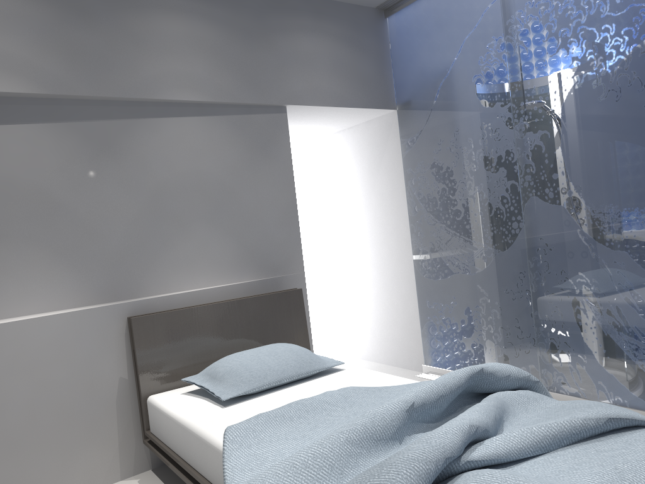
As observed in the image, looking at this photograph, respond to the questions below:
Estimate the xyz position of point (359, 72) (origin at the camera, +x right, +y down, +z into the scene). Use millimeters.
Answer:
(269, -1217, 4006)

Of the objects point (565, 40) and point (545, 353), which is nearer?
point (565, 40)

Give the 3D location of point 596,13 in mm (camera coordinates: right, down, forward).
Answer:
(1386, -1154, 2823)

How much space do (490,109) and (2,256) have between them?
112 inches

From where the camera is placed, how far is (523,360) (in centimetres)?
344

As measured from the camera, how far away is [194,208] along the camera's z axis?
3300 mm

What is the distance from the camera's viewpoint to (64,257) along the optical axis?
291 cm

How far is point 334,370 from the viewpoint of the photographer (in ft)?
9.62

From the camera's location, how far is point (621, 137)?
110 inches

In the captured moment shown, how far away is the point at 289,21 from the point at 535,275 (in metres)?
2.24

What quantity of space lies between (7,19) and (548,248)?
3.09 metres

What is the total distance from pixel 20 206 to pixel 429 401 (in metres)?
2.21

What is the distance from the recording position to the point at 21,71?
2.76m

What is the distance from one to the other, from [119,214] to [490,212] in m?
2.23

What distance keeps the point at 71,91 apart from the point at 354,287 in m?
2.80

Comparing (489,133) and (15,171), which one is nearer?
(15,171)

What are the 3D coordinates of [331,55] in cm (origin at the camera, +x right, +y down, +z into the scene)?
(6, -129, 387)

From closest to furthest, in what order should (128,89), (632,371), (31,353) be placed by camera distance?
1. (31,353)
2. (632,371)
3. (128,89)

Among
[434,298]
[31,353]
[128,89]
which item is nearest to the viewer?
[31,353]

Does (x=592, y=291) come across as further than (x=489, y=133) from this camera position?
No

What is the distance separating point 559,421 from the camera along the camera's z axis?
1.63 metres

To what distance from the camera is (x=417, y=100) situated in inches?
156

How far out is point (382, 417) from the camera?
5.73ft
